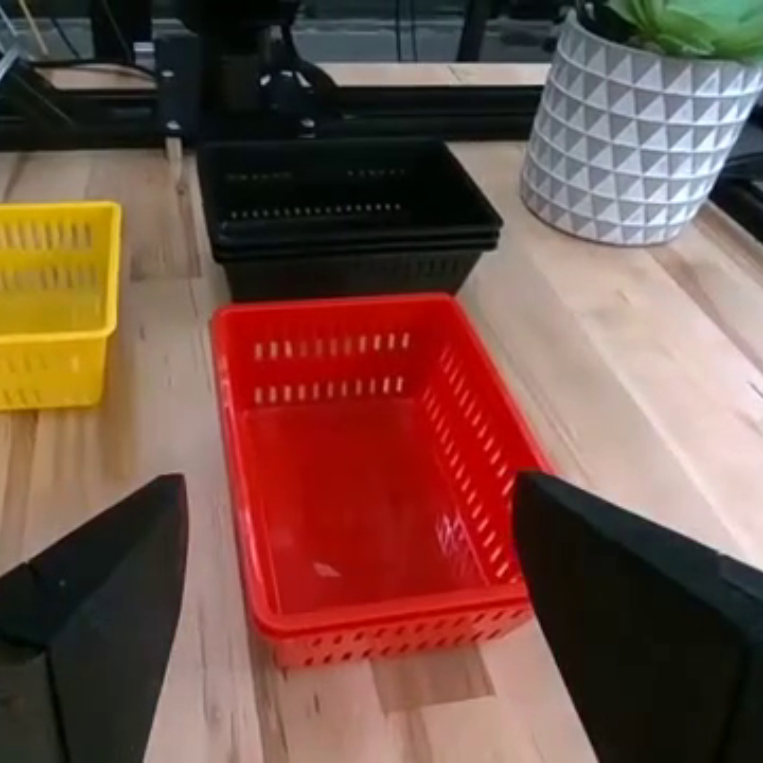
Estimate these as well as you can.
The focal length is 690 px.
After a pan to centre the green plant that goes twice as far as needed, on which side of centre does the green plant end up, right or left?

left

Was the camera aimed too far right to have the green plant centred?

no

